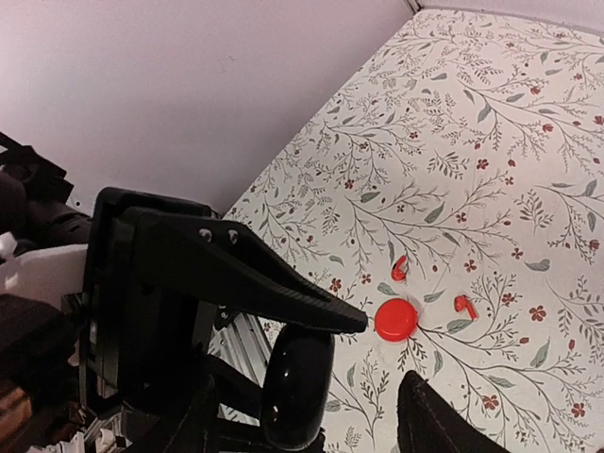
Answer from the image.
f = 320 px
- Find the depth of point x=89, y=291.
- Approximately 10.1cm.
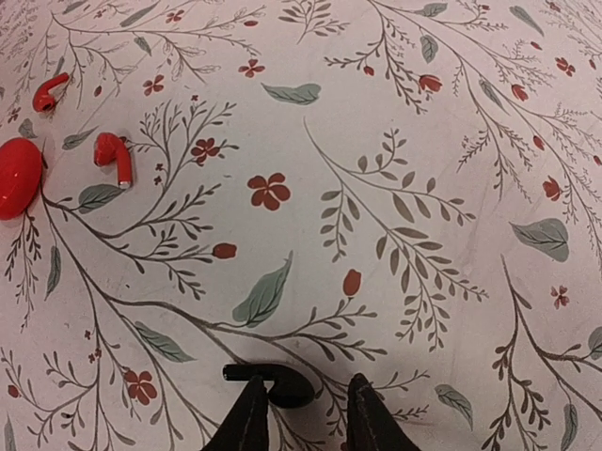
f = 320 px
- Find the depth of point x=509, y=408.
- Approximately 9.3cm.
